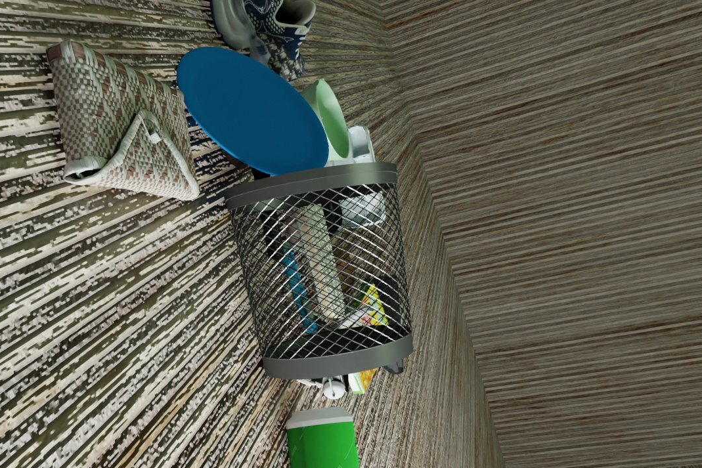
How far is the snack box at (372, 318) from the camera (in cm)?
110.9
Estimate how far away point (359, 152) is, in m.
1.145
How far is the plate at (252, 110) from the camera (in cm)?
77.9
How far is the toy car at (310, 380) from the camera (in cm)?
87.6
